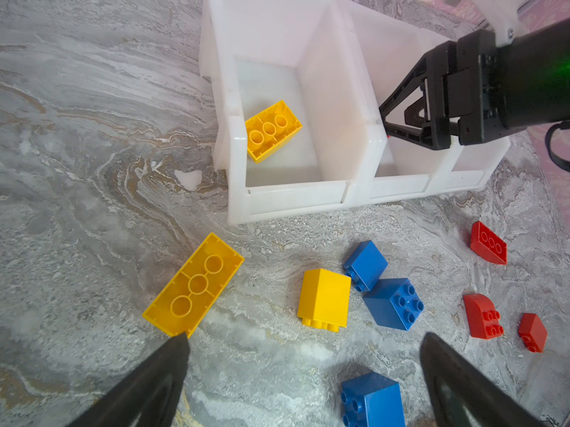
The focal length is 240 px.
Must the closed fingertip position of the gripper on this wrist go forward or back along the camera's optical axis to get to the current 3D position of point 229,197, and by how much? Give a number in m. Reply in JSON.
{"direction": "forward", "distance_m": 0.078}

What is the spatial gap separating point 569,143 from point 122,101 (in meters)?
0.84

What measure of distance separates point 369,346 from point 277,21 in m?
0.31

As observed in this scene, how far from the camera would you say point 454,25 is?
0.50 meters

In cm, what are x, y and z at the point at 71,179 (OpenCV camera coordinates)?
(-14.9, -2.3, 18.2)

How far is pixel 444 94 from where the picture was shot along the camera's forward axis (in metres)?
0.16

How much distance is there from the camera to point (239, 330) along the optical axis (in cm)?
19.7

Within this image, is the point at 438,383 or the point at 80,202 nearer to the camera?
the point at 438,383

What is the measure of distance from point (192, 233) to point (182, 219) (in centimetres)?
1.4

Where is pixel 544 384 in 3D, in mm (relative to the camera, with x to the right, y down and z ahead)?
(376, 231, 320)

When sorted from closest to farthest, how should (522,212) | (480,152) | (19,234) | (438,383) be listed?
(438,383) < (19,234) < (480,152) < (522,212)

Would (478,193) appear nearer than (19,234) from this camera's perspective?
No

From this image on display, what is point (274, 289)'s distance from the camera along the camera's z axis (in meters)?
0.21

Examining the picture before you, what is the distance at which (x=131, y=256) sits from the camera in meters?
0.18

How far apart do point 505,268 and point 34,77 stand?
0.58 metres

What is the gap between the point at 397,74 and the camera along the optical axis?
0.29 m

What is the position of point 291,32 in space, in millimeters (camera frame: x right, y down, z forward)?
(7, -169, 236)

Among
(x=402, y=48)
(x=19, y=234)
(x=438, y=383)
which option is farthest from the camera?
(x=402, y=48)

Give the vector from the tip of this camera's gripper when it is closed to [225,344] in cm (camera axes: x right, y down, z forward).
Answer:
(-5.2, 4.5, 9.7)

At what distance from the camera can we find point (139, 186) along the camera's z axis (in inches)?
7.73

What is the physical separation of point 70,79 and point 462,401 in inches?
11.52

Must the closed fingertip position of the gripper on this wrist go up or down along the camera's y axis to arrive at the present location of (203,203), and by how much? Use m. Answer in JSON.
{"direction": "up", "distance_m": 0.057}

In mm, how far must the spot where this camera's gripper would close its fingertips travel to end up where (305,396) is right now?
143

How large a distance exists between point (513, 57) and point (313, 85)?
0.542 feet

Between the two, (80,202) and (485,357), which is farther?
(485,357)

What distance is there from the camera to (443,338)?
0.893 feet

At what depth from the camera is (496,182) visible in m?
0.40
